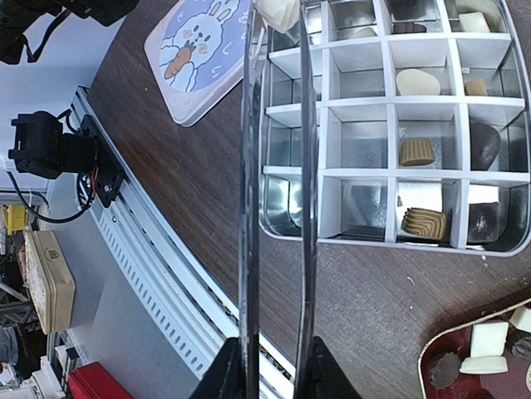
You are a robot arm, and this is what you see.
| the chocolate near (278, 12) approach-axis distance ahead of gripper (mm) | 54 |
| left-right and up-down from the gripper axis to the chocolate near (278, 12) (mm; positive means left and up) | [-2, +116] |
